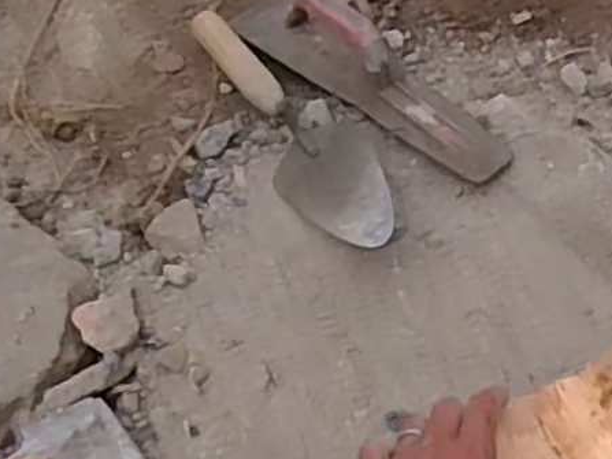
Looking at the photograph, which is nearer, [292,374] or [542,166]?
[292,374]

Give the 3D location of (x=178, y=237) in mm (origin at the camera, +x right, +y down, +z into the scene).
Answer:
(-108, 7, 753)

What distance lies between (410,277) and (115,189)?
0.284m

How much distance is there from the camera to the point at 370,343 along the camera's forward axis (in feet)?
2.245

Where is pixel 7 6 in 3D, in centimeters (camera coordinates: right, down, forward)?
(-29.3, -22.0, 88.5)

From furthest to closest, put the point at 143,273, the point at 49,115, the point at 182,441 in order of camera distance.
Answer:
the point at 49,115
the point at 143,273
the point at 182,441

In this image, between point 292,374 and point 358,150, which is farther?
point 358,150

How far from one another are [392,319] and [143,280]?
21.0cm

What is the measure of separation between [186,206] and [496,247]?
0.270m

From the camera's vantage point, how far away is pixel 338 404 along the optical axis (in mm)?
661

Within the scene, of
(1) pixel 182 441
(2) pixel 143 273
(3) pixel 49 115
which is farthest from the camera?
(3) pixel 49 115

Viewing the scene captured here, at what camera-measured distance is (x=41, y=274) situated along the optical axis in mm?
714

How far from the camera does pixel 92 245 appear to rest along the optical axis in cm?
74.7

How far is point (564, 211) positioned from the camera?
2.382 ft

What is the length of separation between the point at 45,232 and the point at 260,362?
0.235 m

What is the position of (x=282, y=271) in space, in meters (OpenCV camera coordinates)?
(-0.019, 0.035, 0.721)

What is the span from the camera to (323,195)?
2.452ft

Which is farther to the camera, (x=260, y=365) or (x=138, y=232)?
(x=138, y=232)

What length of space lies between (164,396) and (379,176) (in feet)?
0.808

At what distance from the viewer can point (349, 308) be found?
2.290ft

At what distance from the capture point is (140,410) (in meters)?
0.689

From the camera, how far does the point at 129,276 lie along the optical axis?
2.407 ft

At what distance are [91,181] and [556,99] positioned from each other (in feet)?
1.432
